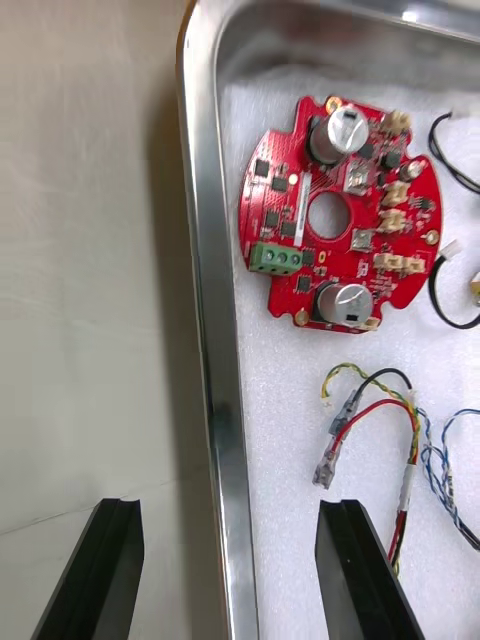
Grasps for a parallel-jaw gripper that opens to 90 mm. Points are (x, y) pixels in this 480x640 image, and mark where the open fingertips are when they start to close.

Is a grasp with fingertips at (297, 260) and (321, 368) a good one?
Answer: No

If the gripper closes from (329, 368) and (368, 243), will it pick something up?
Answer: Yes

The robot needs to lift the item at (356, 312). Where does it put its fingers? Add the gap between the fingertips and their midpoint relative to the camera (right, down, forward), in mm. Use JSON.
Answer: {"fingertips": [[334, 352], [349, 254]], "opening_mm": 39, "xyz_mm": [44, -6, 157]}

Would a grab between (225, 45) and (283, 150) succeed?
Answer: No

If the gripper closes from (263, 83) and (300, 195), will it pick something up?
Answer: No

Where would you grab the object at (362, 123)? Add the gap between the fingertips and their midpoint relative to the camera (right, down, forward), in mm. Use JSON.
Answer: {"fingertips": [[323, 77], [351, 186]], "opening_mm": 39, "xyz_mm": [39, -67, 143]}

